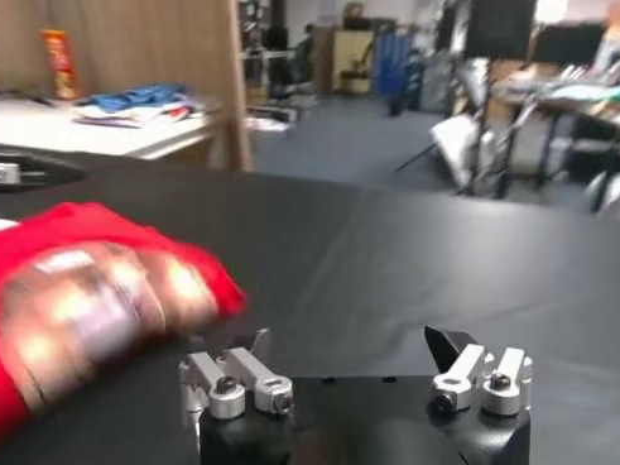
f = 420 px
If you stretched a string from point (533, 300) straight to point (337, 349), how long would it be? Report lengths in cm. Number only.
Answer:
22.1
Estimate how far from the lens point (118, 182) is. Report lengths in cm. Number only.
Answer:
65.2
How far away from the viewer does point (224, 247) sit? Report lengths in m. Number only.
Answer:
0.482
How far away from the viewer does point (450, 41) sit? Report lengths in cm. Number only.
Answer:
272.2
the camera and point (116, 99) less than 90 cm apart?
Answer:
No.
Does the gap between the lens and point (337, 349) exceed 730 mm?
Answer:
No.
